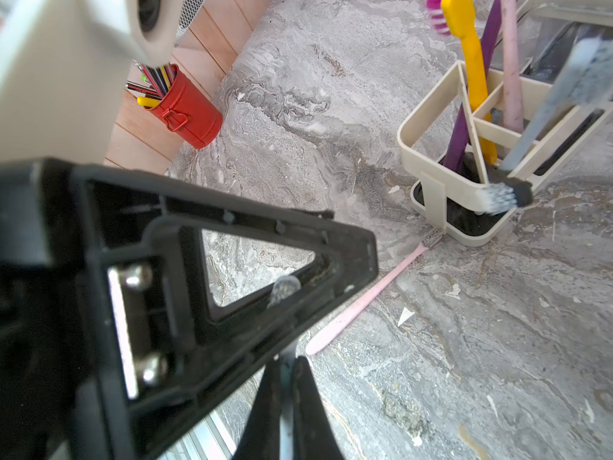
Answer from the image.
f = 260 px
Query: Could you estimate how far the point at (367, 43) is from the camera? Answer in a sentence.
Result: The image puts the point at (367, 43) at a depth of 16.3 in.
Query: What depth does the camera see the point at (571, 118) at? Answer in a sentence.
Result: Seen from the camera, the point at (571, 118) lies at a depth of 6.3 in.
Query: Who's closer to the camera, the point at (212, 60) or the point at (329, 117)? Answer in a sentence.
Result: Comparing the point at (212, 60) and the point at (329, 117), the smaller distance from the camera belongs to the point at (329, 117).
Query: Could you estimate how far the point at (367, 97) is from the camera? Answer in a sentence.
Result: The camera's distance to the point at (367, 97) comes out to 14.9 in.
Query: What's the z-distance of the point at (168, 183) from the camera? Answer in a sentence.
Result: The depth of the point at (168, 183) is 2.2 in.
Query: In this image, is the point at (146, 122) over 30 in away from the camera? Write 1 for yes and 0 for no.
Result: 0
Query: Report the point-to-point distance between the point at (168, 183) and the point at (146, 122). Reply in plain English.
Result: Straight-line distance, the point at (168, 183) to the point at (146, 122): 23.8 in.
